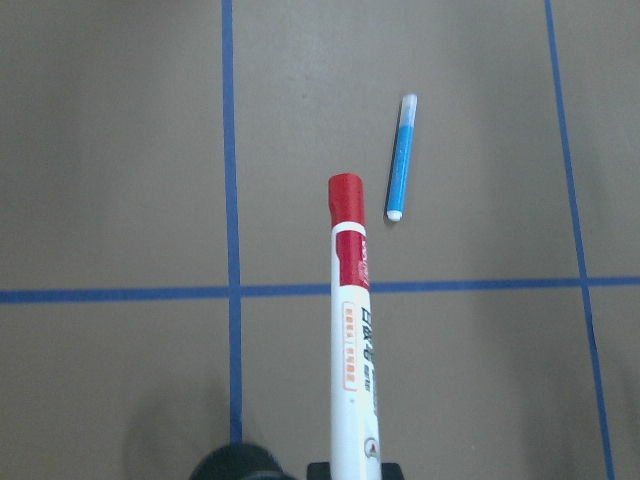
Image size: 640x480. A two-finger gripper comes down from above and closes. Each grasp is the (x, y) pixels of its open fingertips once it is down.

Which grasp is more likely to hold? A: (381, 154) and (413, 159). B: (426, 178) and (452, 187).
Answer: A

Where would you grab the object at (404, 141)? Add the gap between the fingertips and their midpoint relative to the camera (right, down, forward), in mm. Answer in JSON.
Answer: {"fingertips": [[382, 151], [413, 162]], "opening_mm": 36, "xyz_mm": [79, -86, 472]}

